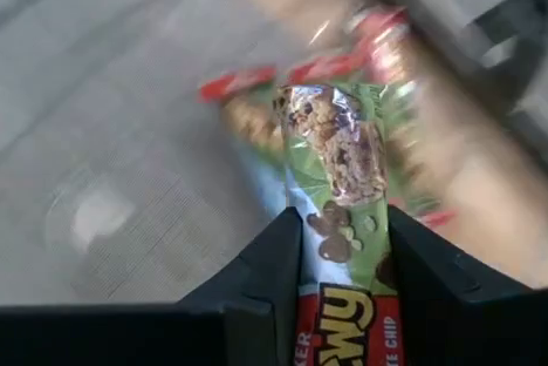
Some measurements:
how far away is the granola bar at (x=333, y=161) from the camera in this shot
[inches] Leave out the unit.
3.6
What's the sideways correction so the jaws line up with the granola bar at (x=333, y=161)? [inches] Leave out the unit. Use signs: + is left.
0.1
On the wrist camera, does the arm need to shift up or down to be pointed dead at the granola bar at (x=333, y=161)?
up
